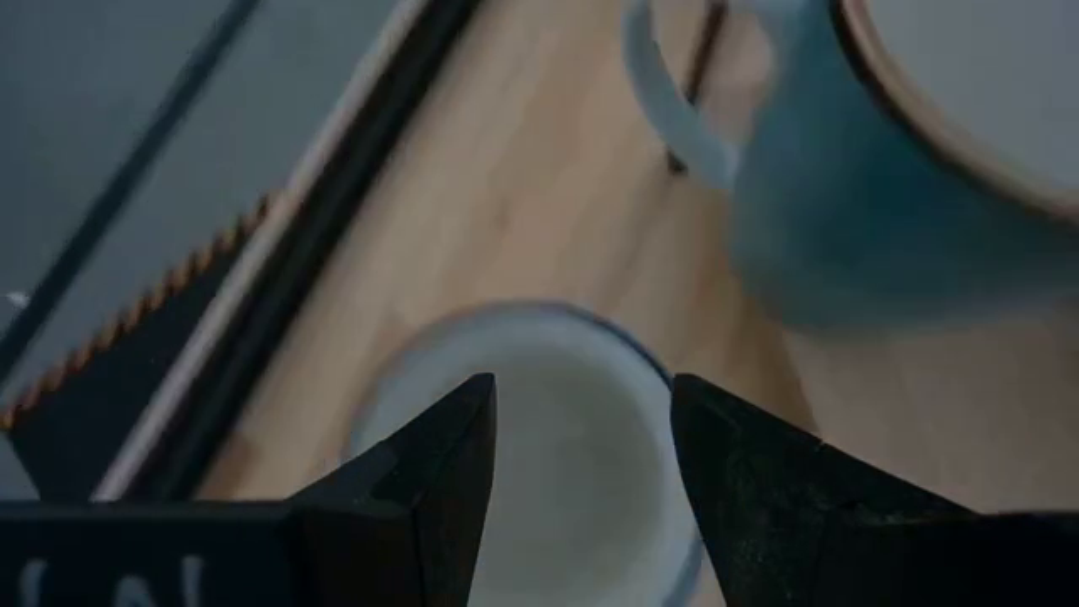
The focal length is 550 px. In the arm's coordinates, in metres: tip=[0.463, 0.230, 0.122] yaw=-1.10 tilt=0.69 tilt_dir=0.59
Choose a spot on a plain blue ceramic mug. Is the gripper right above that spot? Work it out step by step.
Plain blue ceramic mug: at (894, 228)
Where the gripper would land: (598, 451)
Offset right in the image ≈ 0.057 m
Offset up in the image ≈ 0.030 m
Image right, in the arm's axes = (cos(yaw), sin(yaw)) = (cos(-1.10), sin(-1.10)) = (0.454, -0.891)
Image up, in the arm's axes = (-sin(yaw), cos(yaw)) = (0.891, 0.454)
Move = offset right × image right + offset up × image up = 0.057 × (0.454, -0.891) + 0.030 × (0.891, 0.454) = (0.053, -0.037) m
Target = tip + move = (0.463, 0.230) + (0.053, -0.037) = (0.516, 0.193) m
Length of the move = √(0.053² + (-0.037)²) = 0.065 m
Lined up (within 0.02 m)? 0.065 ≥ 0.02, so no
